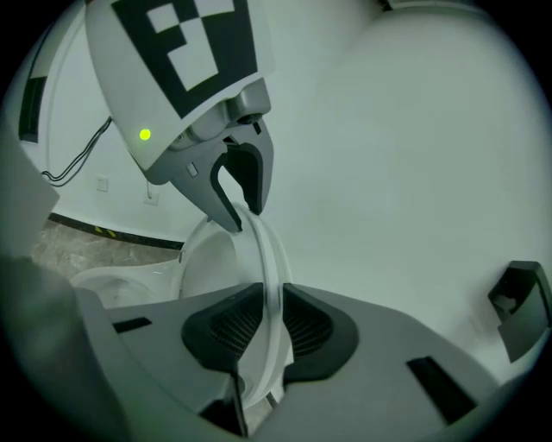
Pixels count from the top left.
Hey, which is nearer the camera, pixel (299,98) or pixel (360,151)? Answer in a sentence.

It looks like pixel (360,151) is nearer.

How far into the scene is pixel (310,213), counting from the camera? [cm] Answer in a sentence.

I'd say 47.2 cm.

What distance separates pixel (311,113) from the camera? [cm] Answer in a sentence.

It's 55.8 cm away.

